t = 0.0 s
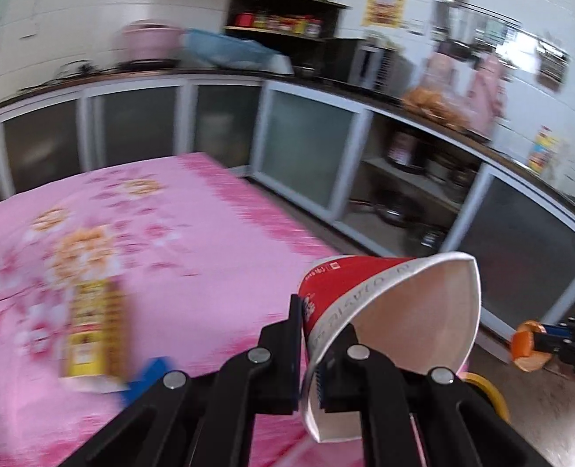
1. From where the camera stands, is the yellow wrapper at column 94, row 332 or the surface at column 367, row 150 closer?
the yellow wrapper at column 94, row 332
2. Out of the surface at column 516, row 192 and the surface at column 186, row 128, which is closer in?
the surface at column 516, row 192
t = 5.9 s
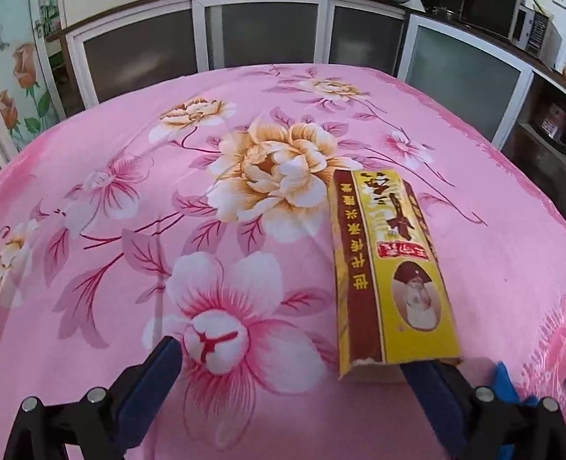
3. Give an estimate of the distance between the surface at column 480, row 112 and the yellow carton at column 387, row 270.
115.3cm
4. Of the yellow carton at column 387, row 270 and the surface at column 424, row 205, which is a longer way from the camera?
the surface at column 424, row 205
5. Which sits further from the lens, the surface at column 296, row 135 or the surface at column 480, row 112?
the surface at column 480, row 112
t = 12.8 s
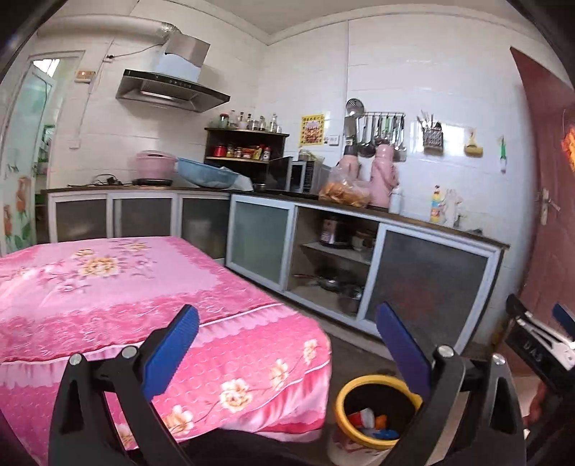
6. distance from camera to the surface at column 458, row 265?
75.7cm
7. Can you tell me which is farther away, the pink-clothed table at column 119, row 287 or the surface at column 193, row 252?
the surface at column 193, row 252
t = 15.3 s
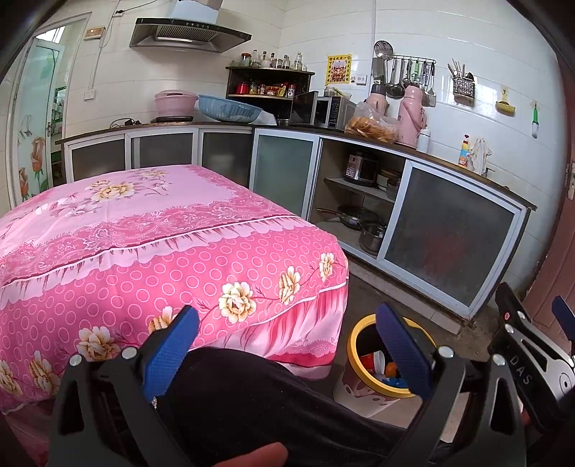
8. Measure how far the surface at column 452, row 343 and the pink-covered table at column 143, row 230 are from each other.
125.9cm
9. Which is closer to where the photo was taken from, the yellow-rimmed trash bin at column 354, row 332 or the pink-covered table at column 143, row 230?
the pink-covered table
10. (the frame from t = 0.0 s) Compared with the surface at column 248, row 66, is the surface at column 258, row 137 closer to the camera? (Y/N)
N
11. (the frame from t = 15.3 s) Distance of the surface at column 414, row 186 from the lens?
85.9cm
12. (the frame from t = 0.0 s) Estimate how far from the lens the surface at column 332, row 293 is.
10.3cm
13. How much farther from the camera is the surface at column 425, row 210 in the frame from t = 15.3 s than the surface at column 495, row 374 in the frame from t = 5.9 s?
74.8cm
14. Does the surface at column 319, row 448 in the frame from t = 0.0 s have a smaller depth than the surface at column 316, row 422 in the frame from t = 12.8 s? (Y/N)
Y
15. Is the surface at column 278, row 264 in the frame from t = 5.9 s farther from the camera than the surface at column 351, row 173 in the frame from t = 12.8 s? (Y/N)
N
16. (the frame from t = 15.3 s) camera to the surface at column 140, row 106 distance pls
122.2cm
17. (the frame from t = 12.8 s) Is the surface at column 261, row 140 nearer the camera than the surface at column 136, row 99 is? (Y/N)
N
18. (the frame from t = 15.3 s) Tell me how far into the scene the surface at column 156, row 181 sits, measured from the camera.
54.6cm
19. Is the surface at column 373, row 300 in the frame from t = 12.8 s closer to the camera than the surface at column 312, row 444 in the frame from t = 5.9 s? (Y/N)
N
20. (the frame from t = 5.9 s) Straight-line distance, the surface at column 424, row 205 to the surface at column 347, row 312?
14.2cm
